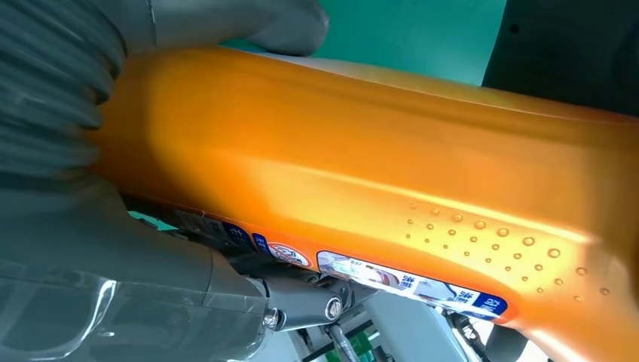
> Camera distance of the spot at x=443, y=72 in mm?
408 mm or so.
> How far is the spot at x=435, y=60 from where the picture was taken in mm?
About 390 mm.
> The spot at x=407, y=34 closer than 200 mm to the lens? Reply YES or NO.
NO
